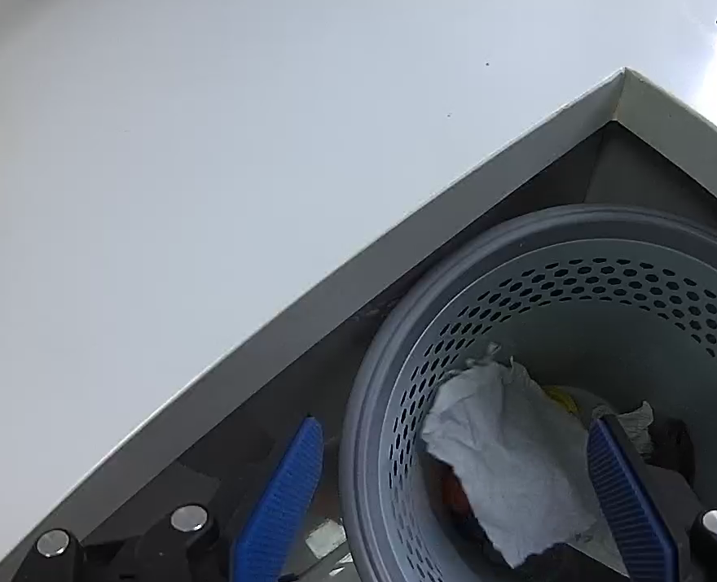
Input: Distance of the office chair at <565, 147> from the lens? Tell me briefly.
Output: I'd need a view that shows the office chair, and this one doesn't.
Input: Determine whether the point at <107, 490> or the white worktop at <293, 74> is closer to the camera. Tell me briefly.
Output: The point at <107, 490>, I think.
